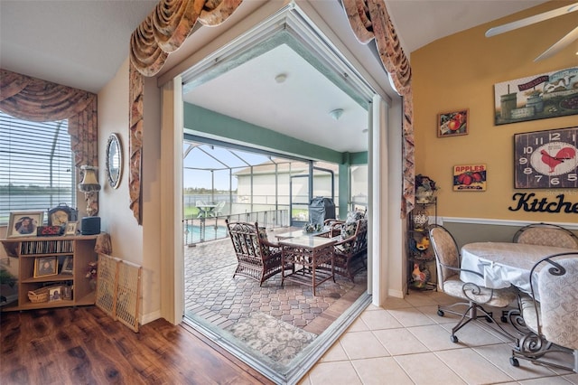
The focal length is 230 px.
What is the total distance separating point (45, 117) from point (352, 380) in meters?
3.87

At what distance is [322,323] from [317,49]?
2.41m

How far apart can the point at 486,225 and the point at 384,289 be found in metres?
1.36

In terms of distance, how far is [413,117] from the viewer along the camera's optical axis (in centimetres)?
282

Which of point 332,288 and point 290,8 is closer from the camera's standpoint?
point 290,8

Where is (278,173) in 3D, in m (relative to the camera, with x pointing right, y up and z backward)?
(-0.37, 0.66, -8.18)

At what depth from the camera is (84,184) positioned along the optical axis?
2.57 m

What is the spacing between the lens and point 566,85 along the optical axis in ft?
7.37

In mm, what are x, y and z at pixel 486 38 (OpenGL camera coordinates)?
(2215, 1728, -2594)

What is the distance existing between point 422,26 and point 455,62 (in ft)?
2.03

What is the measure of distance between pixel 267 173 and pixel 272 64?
572cm

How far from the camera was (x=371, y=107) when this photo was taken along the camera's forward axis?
8.82 feet

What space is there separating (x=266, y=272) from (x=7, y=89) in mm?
3416

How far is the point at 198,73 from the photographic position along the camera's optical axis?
206 cm

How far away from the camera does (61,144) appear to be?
2.83m

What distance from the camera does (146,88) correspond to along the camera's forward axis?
2.12 meters

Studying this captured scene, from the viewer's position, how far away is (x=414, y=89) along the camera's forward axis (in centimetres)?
299

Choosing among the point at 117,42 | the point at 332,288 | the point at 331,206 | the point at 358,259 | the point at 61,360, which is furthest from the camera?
the point at 331,206

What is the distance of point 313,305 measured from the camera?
8.57 feet

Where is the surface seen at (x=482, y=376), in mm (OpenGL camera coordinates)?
(1282, -1216, -1529)

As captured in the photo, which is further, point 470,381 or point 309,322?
point 309,322

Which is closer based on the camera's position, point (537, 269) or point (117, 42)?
point (537, 269)

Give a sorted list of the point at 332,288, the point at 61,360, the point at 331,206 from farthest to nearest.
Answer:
the point at 331,206
the point at 332,288
the point at 61,360
